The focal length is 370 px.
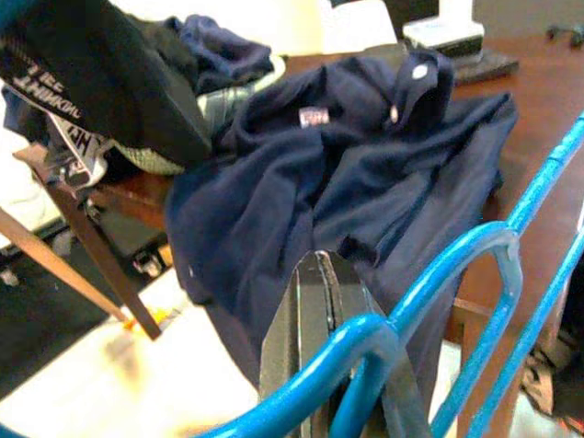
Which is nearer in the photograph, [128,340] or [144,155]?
[144,155]

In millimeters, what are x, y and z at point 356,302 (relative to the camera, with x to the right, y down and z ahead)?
(13, 17, 78)

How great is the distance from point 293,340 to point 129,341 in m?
1.380

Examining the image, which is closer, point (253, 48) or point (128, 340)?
point (253, 48)

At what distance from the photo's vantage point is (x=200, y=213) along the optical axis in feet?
0.966

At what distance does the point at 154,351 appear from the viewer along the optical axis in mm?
1208

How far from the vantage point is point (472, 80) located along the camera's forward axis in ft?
1.714

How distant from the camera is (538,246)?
0.802 feet

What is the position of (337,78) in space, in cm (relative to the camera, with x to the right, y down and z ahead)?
(4.1, -12.9, 34.1)

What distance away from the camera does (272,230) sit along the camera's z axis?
27.9cm

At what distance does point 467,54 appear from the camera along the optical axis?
1.858 ft

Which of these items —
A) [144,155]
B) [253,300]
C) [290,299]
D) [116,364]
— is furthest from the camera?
[116,364]

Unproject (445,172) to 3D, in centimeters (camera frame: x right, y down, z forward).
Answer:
(11.8, -3.6, 28.5)

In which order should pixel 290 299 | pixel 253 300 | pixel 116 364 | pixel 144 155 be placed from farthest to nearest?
1. pixel 116 364
2. pixel 144 155
3. pixel 253 300
4. pixel 290 299

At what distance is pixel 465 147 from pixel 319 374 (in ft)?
0.930

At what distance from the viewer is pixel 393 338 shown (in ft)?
0.213

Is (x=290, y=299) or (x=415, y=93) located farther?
(x=415, y=93)

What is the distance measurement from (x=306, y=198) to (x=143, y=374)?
1079 mm

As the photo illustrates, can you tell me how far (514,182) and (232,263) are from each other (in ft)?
0.784

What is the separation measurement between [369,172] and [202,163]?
0.158 meters

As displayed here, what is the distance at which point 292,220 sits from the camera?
0.934ft

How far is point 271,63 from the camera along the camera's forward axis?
485 mm
